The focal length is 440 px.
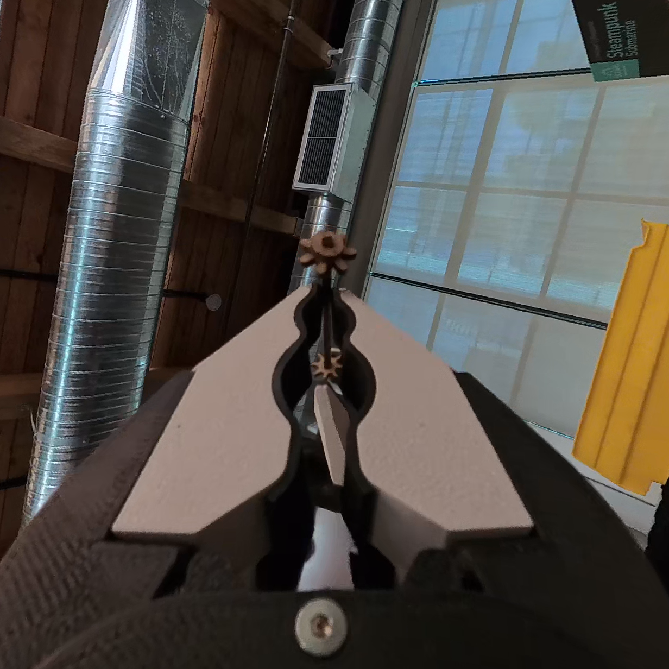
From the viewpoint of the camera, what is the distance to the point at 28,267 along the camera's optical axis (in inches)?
91.20

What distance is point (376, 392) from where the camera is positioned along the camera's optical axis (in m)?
0.09

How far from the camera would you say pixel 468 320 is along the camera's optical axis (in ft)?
10.46

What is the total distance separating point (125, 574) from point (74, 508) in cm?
1.5

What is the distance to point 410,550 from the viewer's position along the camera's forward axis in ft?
0.23

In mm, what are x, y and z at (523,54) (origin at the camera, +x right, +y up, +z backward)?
(1303, 1941, -2984)

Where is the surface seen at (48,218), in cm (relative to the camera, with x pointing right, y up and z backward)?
(-154.4, 62.6, -232.0)

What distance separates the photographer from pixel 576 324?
2.77 meters

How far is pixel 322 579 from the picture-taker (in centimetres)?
30.8

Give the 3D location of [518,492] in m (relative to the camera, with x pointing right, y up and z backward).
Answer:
(0.029, -0.025, -0.071)

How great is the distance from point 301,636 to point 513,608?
0.03 metres

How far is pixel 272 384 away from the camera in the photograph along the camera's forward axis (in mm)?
91

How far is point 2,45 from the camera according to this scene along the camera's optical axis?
198.4cm

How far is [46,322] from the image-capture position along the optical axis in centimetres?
247.2
